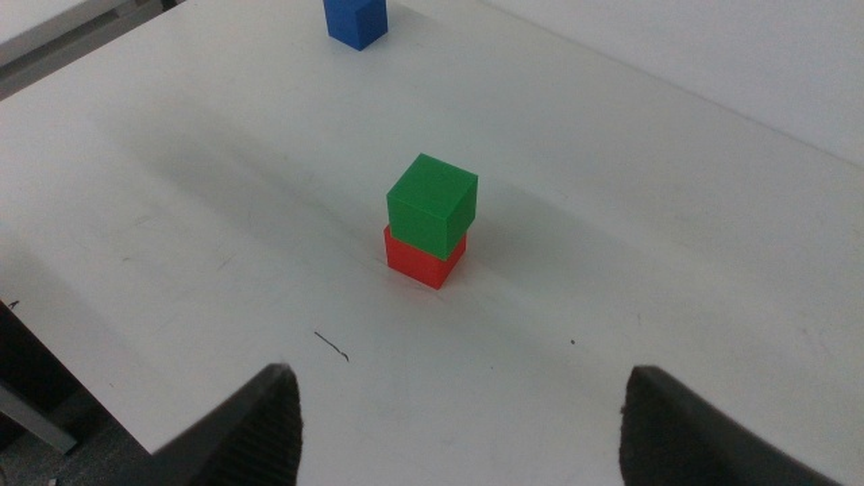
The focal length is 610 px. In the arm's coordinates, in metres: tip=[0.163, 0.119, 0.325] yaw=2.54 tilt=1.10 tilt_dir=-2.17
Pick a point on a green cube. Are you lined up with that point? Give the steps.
Green cube: pixel (432, 203)
Spot straight below the gripper: below the picture
Offset right in the picture: about -0.006 m
Offset up in the picture: about 0.264 m
Picture right, in the arm's axes = (cos(yaw), sin(yaw)) = (cos(2.54), sin(2.54)) = (-0.824, 0.566)
Picture up, in the arm's axes = (-sin(yaw), cos(yaw)) = (-0.566, -0.824)
Move = offset right * picture right + offset up * picture up = -0.006 * (-0.824, 0.566) + 0.264 * (-0.566, -0.824) = (-0.144, -0.221) m
Target = tip + move = (0.163, 0.119) + (-0.144, -0.221) = (0.019, -0.102) m
Distance to move = sqrt((-0.144)^2 + (-0.221)^2) = 0.264 m
Lined up (within 0.02 m)? 0.264 >= 0.02, so no
